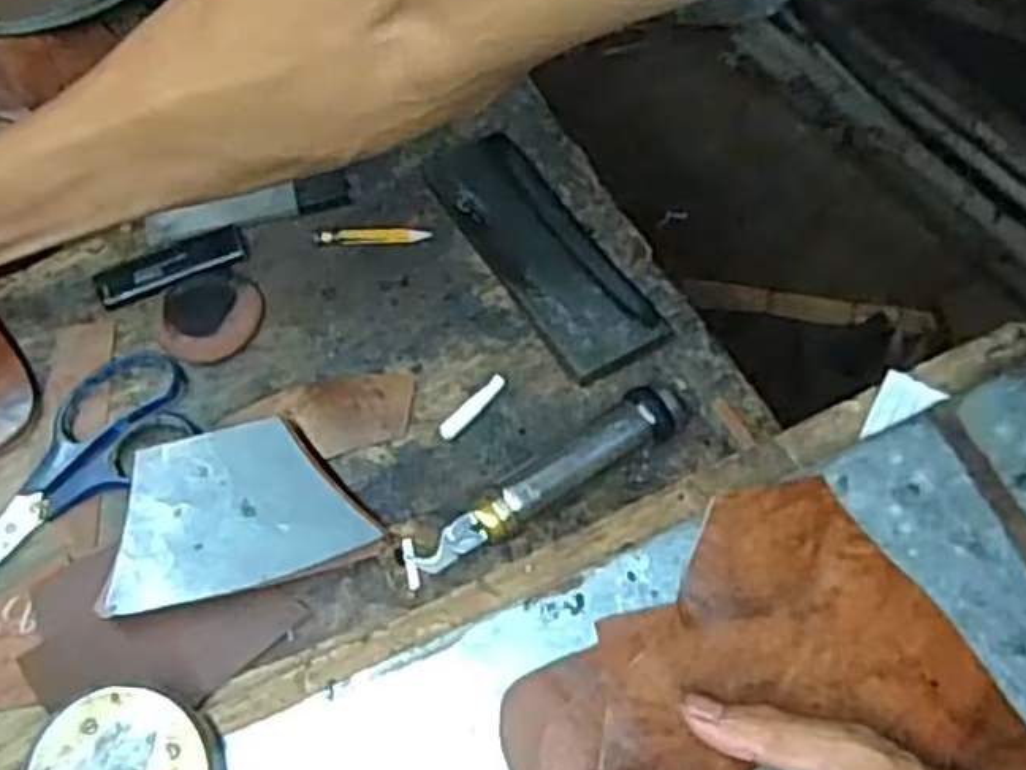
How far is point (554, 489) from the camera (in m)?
0.458
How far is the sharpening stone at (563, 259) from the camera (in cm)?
52.8
